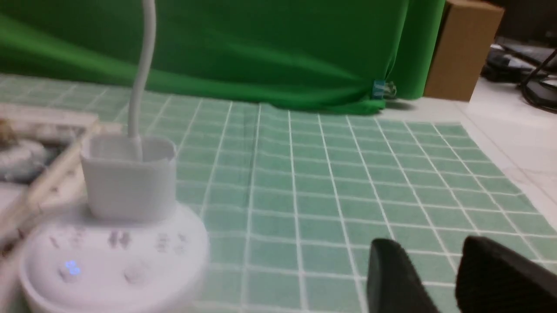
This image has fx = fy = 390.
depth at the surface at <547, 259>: 15.2 in
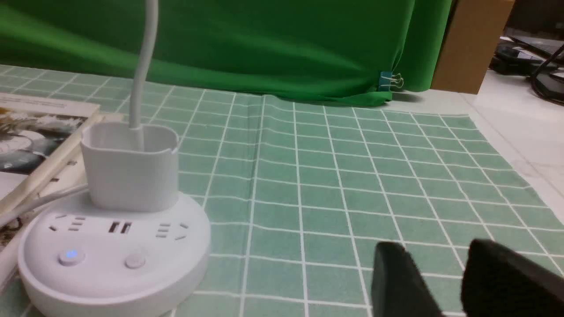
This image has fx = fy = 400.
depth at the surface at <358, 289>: 12.7 in
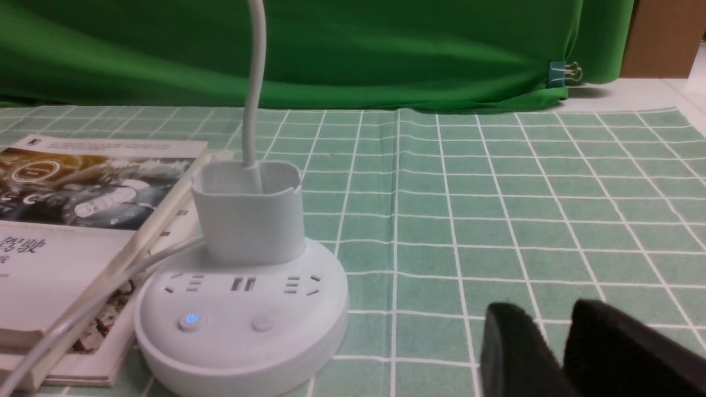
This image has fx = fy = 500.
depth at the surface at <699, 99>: 26.6 in
